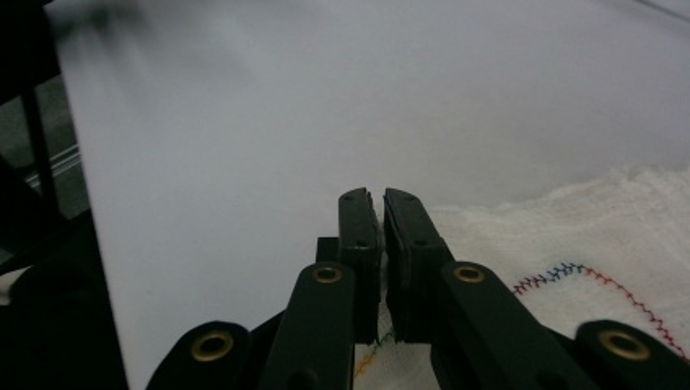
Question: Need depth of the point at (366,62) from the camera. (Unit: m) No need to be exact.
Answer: 0.20 meters

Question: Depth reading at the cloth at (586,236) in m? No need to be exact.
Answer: 0.13 meters

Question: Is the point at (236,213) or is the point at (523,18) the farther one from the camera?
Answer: the point at (523,18)

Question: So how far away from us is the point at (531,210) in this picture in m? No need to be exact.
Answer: 0.14 meters

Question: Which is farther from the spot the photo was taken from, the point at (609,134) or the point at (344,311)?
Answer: the point at (609,134)

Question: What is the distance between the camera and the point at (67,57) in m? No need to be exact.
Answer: 0.25 meters

